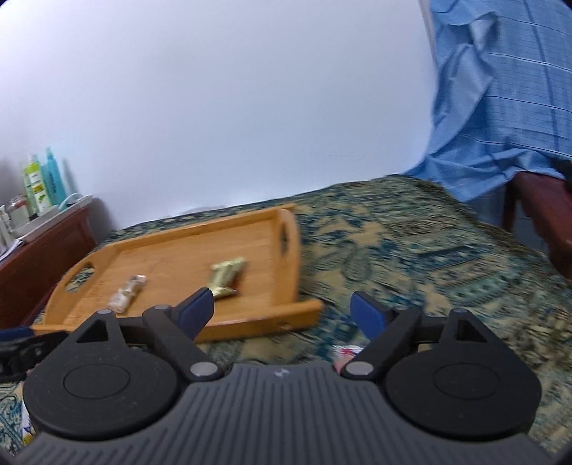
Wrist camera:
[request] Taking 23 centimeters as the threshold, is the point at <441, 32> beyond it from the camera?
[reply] Yes.
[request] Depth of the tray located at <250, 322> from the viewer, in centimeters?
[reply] 20.7
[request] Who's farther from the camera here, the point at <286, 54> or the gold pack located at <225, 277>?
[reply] point at <286, 54>
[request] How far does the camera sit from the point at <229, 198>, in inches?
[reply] 26.9
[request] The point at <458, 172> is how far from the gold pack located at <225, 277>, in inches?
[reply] 21.6
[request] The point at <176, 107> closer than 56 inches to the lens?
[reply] Yes.
